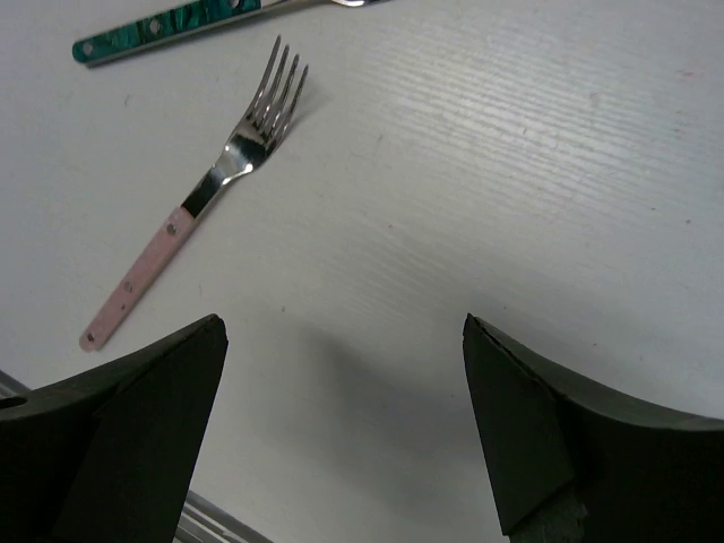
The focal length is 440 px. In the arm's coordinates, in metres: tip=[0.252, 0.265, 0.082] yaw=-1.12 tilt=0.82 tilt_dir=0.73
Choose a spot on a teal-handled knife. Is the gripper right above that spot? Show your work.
Teal-handled knife: at (192, 17)
Going straight down, the gripper lands at: (391, 297)
Offset right in the image ≈ -0.097 m
Offset up in the image ≈ 0.136 m
Image right, in the arm's axes = (cos(yaw), sin(yaw)) = (cos(-1.12), sin(-1.12)) = (0.436, -0.900)
Image up, in the arm's axes = (-sin(yaw), cos(yaw)) = (0.900, 0.436)
Move = offset right · image right + offset up · image up = -0.097 · (0.436, -0.900) + 0.136 · (0.900, 0.436) = (0.080, 0.147) m
Goal = tip + move = (0.252, 0.265) + (0.080, 0.147) = (0.332, 0.412) m
Length of the move = √(0.080² + 0.147²) = 0.167 m
Lined up (within 0.02 m)? 0.167 ≥ 0.02, so no
